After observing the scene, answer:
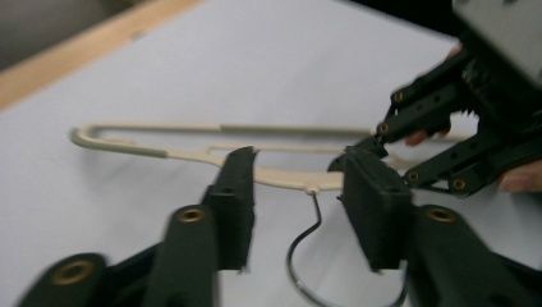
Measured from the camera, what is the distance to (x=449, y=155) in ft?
0.49

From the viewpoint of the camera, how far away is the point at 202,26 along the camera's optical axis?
0.39m

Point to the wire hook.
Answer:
[299,238]

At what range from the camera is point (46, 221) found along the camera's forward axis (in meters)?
0.22

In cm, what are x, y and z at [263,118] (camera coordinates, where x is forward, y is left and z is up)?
(29.7, 0.8, 3.8)

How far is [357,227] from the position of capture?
88 mm

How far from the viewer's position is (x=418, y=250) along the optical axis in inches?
2.50

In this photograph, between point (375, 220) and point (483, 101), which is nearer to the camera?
point (375, 220)

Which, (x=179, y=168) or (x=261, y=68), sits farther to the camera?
(x=261, y=68)

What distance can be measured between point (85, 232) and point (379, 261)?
9.13 inches

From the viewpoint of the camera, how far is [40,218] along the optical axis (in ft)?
0.74

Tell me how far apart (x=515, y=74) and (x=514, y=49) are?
0.066ft

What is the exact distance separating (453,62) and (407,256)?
0.15 m

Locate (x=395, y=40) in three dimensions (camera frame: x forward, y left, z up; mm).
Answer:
(390, -176, 160)

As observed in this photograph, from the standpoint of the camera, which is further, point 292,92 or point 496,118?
point 292,92

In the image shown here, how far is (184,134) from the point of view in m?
0.28

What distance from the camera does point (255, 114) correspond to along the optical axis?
0.30 metres

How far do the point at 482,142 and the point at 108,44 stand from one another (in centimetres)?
45.0
